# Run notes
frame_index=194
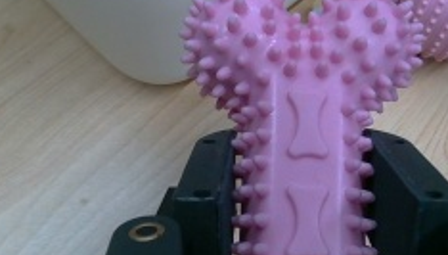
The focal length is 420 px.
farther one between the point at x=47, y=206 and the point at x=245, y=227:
the point at x=47, y=206
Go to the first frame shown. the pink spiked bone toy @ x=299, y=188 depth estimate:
8.0 cm
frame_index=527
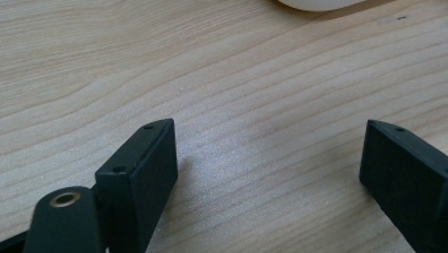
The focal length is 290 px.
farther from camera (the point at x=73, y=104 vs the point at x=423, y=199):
the point at x=73, y=104
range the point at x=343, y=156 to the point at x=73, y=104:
11.3 cm
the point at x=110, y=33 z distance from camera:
14.3 cm
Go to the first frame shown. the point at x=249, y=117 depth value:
8.9 cm
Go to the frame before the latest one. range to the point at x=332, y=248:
7.5 cm
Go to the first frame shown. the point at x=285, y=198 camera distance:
8.0 cm
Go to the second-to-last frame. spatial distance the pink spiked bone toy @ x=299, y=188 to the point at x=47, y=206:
15.8 cm
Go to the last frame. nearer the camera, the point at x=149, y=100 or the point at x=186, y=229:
the point at x=186, y=229
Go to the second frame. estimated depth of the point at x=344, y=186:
10.1 cm
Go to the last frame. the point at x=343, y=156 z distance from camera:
10.7 cm
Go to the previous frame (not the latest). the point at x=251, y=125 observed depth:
8.9 cm
